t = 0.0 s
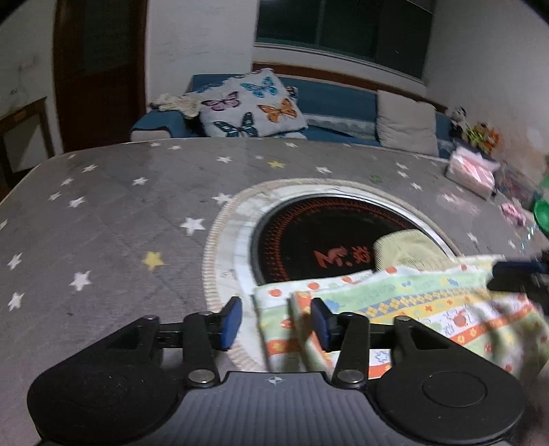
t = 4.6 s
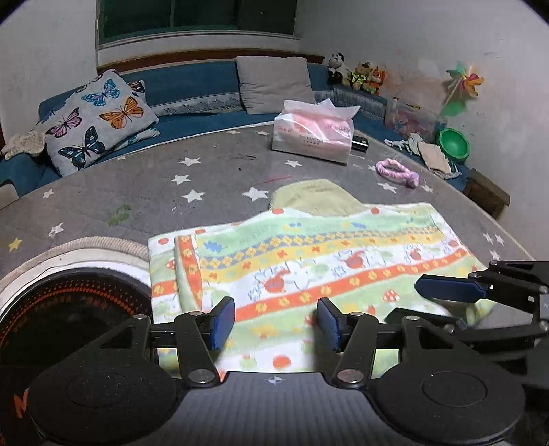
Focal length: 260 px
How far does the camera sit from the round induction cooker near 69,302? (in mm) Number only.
165

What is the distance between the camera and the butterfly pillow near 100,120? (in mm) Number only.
954

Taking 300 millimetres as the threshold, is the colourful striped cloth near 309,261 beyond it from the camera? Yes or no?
no

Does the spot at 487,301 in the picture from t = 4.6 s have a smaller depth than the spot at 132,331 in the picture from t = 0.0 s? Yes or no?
no

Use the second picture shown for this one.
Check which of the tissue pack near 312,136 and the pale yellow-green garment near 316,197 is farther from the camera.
tissue pack

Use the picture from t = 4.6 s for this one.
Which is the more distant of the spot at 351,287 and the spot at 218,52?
spot at 218,52

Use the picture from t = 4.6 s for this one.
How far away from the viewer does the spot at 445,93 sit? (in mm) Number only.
1309

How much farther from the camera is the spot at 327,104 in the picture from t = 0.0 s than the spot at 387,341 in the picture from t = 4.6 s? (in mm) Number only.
1574

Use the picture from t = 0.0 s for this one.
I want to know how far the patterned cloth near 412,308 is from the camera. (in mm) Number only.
180

